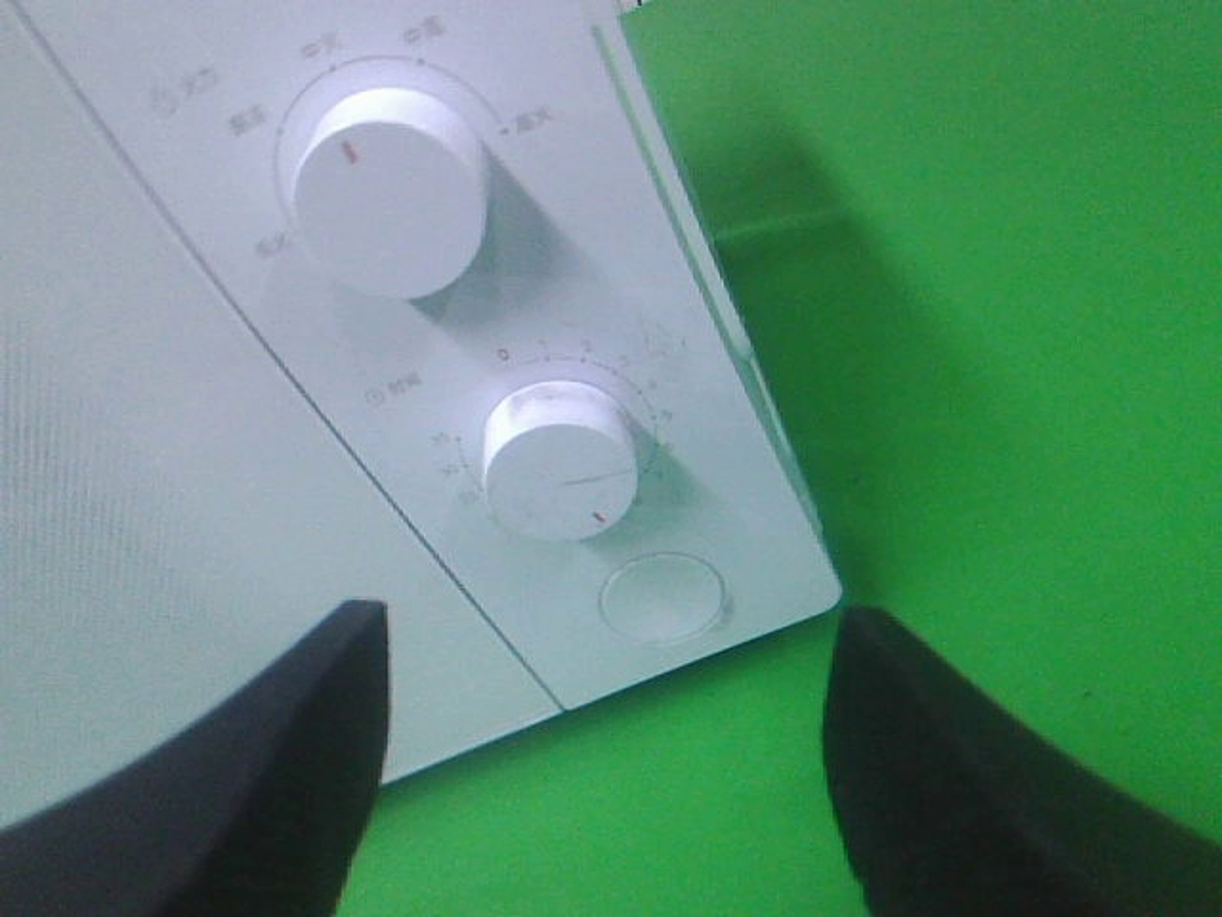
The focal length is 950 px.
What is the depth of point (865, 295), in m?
0.42
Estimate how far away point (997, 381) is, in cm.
34.3
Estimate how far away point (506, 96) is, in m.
0.19
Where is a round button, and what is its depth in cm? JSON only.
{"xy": [665, 593], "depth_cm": 26.2}
